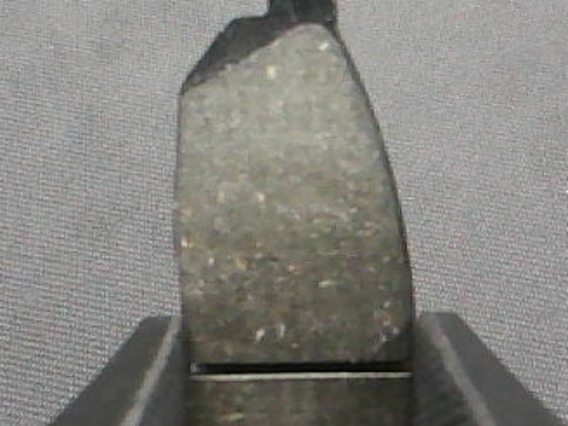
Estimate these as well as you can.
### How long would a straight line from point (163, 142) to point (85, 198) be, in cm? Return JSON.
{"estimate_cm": 4.0}

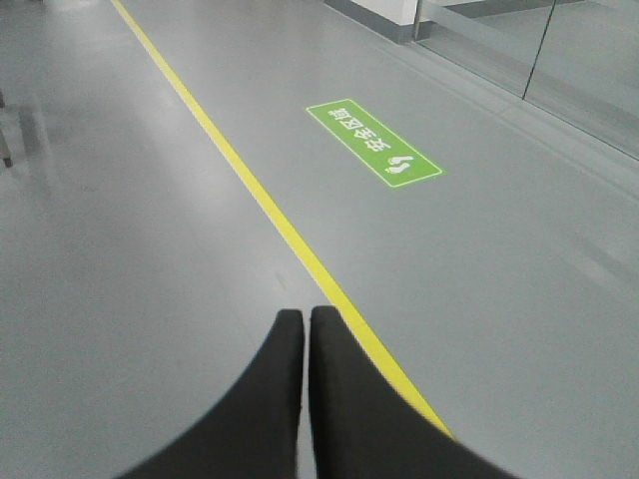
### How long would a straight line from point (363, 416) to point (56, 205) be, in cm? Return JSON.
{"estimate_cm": 186.1}

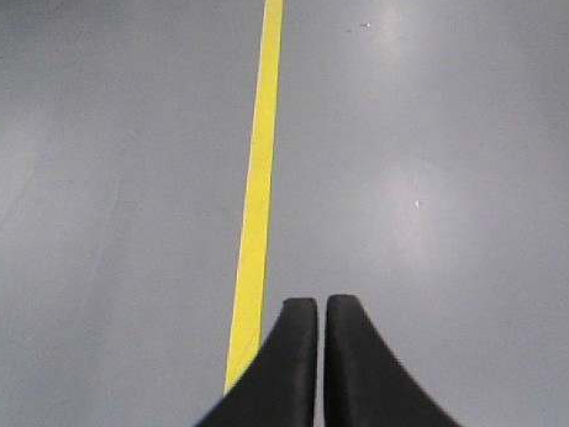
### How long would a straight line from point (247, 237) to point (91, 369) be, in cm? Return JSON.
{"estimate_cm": 39.3}

